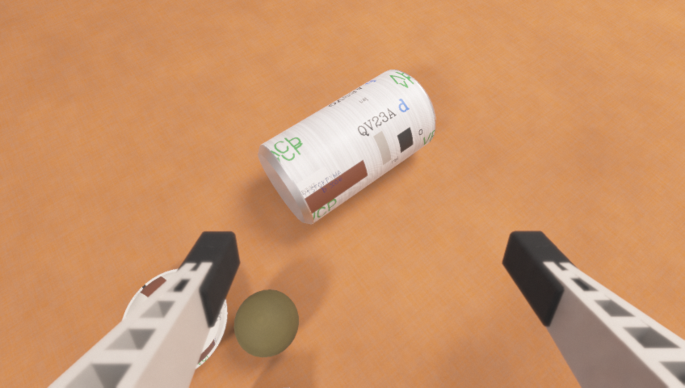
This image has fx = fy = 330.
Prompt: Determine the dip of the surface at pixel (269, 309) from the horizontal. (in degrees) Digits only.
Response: 21

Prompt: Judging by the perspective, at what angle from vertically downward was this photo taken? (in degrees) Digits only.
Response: 25

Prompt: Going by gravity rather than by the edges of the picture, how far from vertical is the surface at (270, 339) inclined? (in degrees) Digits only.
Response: 53

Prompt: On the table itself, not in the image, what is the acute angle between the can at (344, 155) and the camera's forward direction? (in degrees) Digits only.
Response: 51

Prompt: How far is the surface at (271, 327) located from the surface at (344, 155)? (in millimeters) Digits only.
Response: 113

